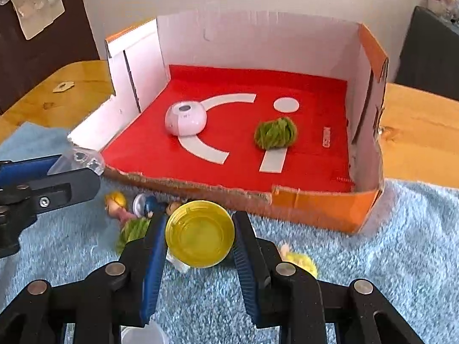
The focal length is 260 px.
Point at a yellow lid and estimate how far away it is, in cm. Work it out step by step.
Location: (201, 230)
Endpoints: (185, 263), (214, 203)
Apparent span = √((214 - 185)² + (263 - 203)²) = 67 px
Actual span ≈ 3.0 cm
Distance = focal length · actual span / apparent span = 260 · 3.0 / 67 = 11.6 cm
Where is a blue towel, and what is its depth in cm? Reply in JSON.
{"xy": [415, 240], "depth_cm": 15.2}
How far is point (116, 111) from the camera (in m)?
0.305
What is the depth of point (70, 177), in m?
0.130
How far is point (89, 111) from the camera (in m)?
0.387
